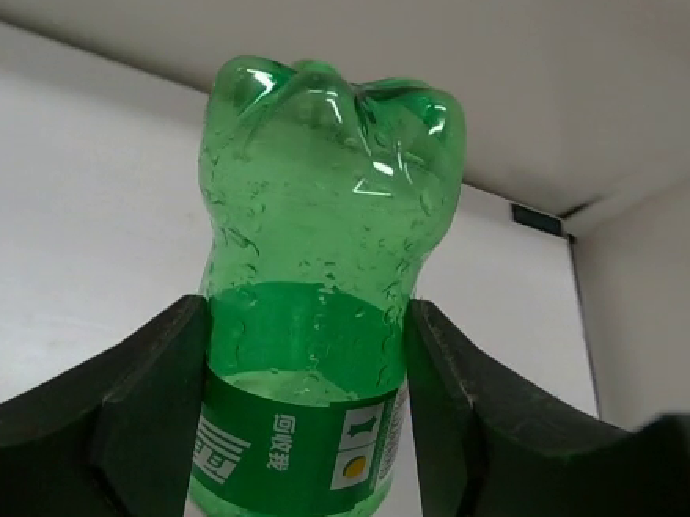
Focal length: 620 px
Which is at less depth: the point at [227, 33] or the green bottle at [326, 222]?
The green bottle at [326, 222].
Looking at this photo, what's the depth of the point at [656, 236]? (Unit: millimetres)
904 millimetres.
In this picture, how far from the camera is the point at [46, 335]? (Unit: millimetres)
543 millimetres.
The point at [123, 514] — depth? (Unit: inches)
3.2 inches.
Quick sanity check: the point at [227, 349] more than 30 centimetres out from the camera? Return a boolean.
False
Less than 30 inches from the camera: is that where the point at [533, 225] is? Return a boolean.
False
